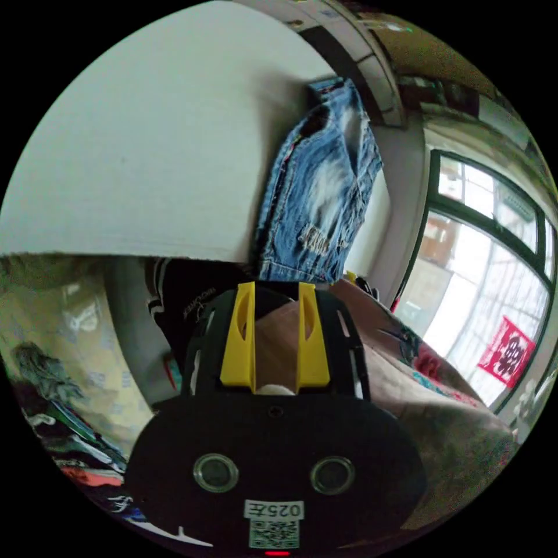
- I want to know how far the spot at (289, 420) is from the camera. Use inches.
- Depth: 1.7 in.
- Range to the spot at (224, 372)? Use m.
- 0.064 m.
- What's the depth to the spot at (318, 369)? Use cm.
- It's 6.7 cm away.
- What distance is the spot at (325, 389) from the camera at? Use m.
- About 0.059 m.
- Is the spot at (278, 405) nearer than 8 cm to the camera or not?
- Yes
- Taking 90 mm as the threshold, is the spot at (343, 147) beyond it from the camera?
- Yes
